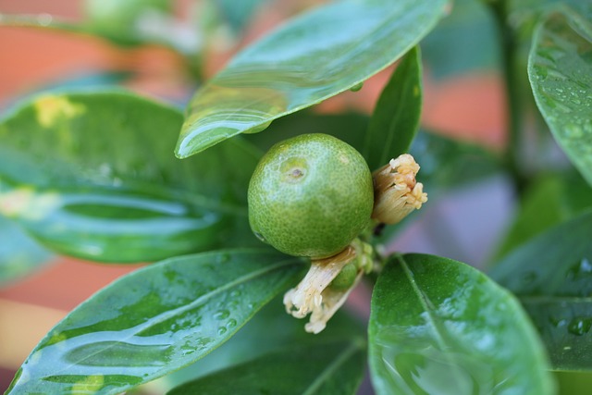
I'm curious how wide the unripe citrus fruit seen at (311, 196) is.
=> 1.9 cm
